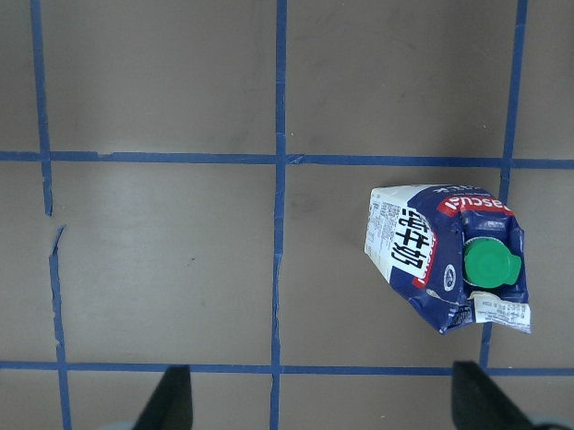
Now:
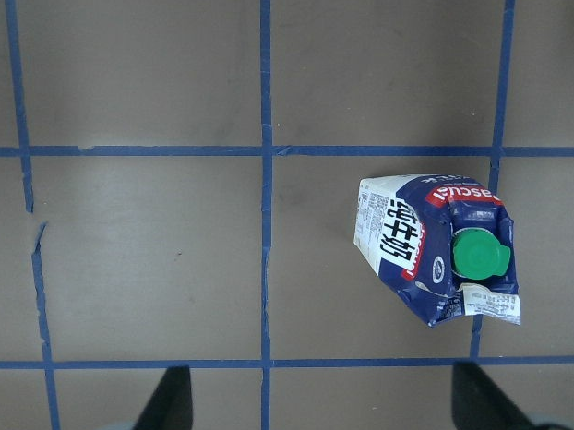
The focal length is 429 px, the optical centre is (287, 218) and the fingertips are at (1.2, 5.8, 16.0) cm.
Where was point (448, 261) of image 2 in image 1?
[459, 269]
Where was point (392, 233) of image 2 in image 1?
[404, 242]
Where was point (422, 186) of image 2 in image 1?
[433, 196]
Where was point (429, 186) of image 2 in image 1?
[441, 196]
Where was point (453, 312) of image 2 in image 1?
[464, 319]
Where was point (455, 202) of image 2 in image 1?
[466, 212]
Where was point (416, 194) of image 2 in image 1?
[428, 203]
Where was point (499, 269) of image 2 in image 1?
[510, 278]
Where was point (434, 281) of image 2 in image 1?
[445, 289]
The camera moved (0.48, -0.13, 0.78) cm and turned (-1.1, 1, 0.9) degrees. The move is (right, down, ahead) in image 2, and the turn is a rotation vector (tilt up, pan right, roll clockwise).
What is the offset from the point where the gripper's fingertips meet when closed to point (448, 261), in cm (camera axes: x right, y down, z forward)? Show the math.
Match in image 1: (459, 269)
Lens distortion: small
Without the rotation = (459, 269) rotated by (1.1, -1, -0.9) degrees = (451, 258)
Disparity in x = 451 - 448 = 3 px, too small to triangulate
Depth ≈ 26.4 cm
Right of the camera = (x - centre x) · depth / focal length = (448 - 287) · 26.4 / 429 = 9.9 cm
Down from the camera = (y - centre y) · depth / focal length = (261 - 218) · 26.4 / 429 = 2.6 cm
Offset = (right, down, depth) - fingertips = (9.9, 2.6, 26.4) - (1.2, 5.8, 16.0) = (8.7, -3.2, 10.4) cm
If I closed now, would that point be between the fingertips? no
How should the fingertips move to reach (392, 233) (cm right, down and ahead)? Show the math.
Match in image 1: (404, 242)
Lens distortion: small
Without the rotation = (404, 242) rotated by (1.1, -1, -0.9) degrees = (396, 232)
Disparity in x = 396 - 392 = 4 px, too small to triangulate
Depth ≈ 33.7 cm
Right of the camera = (x - centre x) · depth / focal length = (392 - 287) · 33.7 / 429 = 8.2 cm
Down from the camera = (y - centre y) · depth / focal length = (233 - 218) · 33.7 / 429 = 1.2 cm
Offset = (right, down, depth) - fingertips = (8.2, 1.2, 33.7) - (1.2, 5.8, 16.0) = (7.0, -4.6, 17.7) cm
If I closed now, would that point be between the fingertips? no
